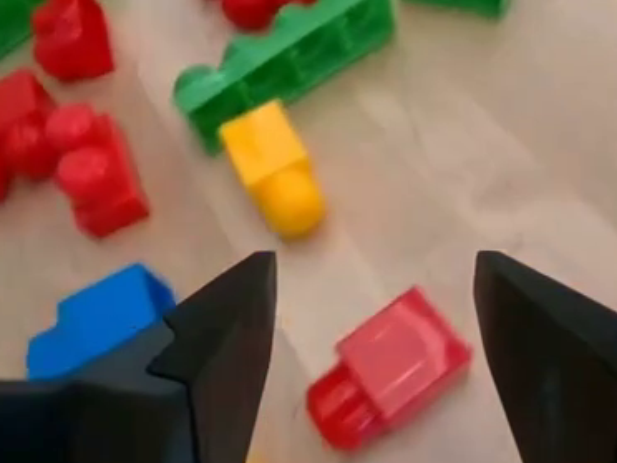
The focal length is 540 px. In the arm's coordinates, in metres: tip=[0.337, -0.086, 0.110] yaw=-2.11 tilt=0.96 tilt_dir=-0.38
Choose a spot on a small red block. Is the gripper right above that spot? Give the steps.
Small red block: at (388, 364)
Where the gripper would land: (414, 369)
Error right in the picture ≈ -0.008 m
Error up in the picture ≈ 0.002 m
Picture right, in the arm's axes = (cos(yaw), sin(yaw)) = (cos(-2.11), sin(-2.11)) = (-0.513, -0.858)
Picture up, in the arm's axes = (-sin(yaw), cos(yaw)) = (0.858, -0.513)
Move = error right · picture right + error up · picture up = -0.008 · (-0.513, -0.858) + 0.002 · (0.858, -0.513) = (0.006, 0.006) m
Goal = tip + move = (0.337, -0.086) + (0.006, 0.006) = (0.343, -0.080) m
Distance to move = √(0.006² + 0.006²) = 0.008 m
Lined up (within 0.02 m)? 0.008 < 0.02, so yes
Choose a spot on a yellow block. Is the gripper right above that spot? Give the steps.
Yellow block: at (274, 166)
Where the gripper would land: (414, 369)
Error right in the picture ≈ -0.052 m
Error up in the picture ≈ 0.088 m
Picture right, in the arm's axes = (cos(yaw), sin(yaw)) = (cos(-2.11), sin(-2.11)) = (-0.513, -0.858)
Picture up, in the arm's axes = (-sin(yaw), cos(yaw)) = (0.858, -0.513)
Move = error right · picture right + error up · picture up = -0.052 · (-0.513, -0.858) + 0.088 · (0.858, -0.513) = (0.102, -0.001) m
Goal = tip + move = (0.337, -0.086) + (0.102, -0.001) = (0.439, -0.087) m
Distance to move = √(0.102² + (-0.001)²) = 0.102 m
Lined up (within 0.02 m)? 0.102 ≥ 0.02, so no
